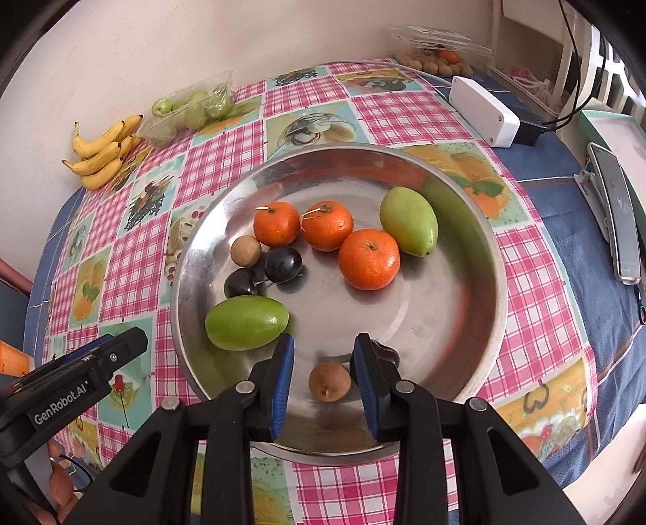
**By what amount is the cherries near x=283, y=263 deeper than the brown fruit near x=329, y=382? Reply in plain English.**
Approximately 0.038 meters.

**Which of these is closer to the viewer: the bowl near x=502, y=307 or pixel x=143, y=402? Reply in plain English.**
Looks like the bowl near x=502, y=307.

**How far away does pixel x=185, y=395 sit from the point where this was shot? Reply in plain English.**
About 0.161 meters from the camera.

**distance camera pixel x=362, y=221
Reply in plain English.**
0.193 meters from the camera.

